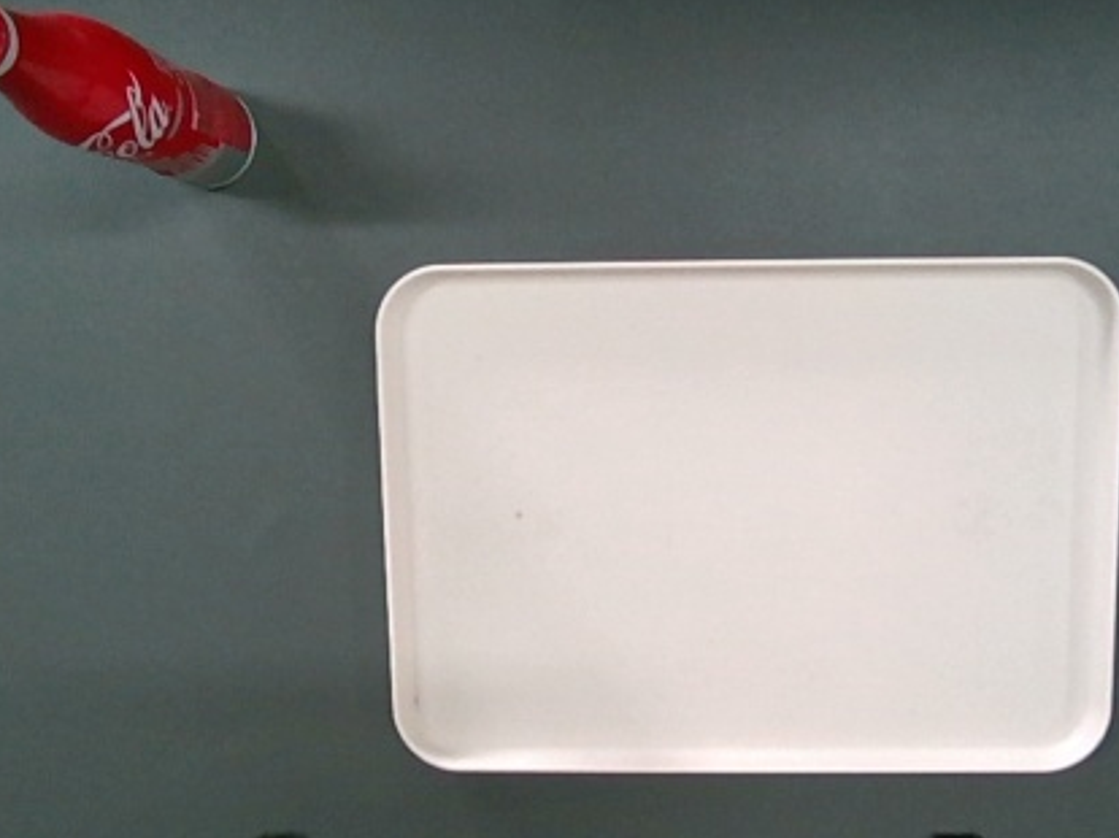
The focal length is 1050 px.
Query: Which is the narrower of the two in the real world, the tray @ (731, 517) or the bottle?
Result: bottle
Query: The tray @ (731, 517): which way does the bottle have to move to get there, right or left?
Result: right
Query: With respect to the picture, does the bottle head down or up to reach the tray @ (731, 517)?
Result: down
